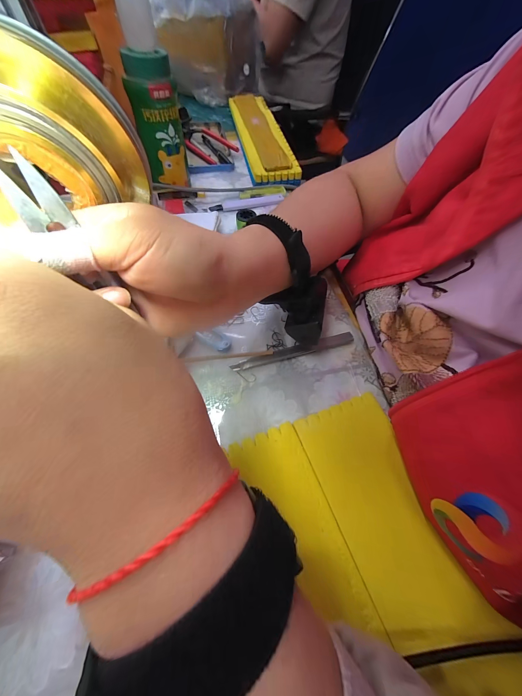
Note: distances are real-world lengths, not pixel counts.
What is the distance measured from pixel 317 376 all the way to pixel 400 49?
52.84 inches

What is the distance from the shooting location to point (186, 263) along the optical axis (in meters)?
0.129

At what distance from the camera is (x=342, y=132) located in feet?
3.301

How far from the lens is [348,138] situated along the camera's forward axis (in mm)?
1021

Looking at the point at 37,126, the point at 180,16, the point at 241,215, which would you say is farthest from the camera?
the point at 180,16

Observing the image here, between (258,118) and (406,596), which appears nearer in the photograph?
(406,596)

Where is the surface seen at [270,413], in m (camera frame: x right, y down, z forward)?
(0.009, 0.060, 0.232)

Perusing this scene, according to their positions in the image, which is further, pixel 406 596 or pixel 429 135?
pixel 429 135

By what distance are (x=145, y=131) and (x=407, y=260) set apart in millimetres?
375

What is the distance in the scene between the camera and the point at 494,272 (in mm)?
168

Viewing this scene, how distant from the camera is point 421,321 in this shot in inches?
7.66

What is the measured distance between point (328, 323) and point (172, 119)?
347mm

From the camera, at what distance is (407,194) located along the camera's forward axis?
0.755ft

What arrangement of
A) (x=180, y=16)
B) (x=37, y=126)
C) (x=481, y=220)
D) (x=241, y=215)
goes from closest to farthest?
(x=37, y=126) → (x=481, y=220) → (x=241, y=215) → (x=180, y=16)

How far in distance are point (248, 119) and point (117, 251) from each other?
548 mm

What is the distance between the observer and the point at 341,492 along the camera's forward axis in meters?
0.196

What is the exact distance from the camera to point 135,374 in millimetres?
70

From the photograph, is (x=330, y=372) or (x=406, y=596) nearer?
(x=406, y=596)

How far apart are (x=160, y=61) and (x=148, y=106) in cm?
4.5

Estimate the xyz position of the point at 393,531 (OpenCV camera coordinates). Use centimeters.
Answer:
(9.9, 13.7, 18.8)

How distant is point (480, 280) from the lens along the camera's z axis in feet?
0.572

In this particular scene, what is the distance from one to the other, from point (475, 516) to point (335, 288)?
24.7 cm

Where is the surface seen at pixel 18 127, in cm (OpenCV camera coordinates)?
(-11.6, -10.5, 12.0)
